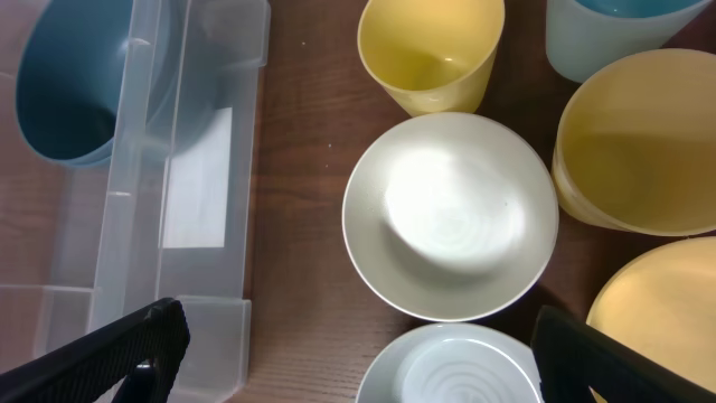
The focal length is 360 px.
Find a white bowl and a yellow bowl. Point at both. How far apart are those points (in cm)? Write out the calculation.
White bowl: at (451, 216), depth ≈ 24.6 cm
Yellow bowl: at (652, 311), depth ≈ 20.0 cm
Gap in the image plane ≈ 11.3 cm
Depth gap = 24.6 - 20.0 = 4.6 cm
Distance = √(gap in the image plane² + depth gap²) = √(11.3² + 4.6²) = 12.2 cm
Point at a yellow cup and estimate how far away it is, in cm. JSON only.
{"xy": [429, 39], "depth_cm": 24.5}
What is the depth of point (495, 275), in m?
0.220
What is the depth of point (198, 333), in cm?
29.7
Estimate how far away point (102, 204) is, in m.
0.361
